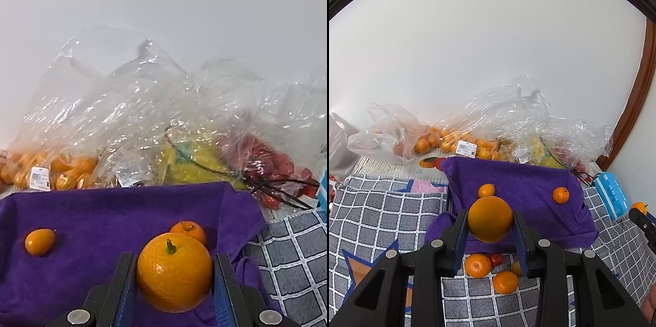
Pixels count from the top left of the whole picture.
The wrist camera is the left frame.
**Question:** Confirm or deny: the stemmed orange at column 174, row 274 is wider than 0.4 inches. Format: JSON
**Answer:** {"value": true}

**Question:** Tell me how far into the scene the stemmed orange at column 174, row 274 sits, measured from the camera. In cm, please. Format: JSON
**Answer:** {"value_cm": 10.0}

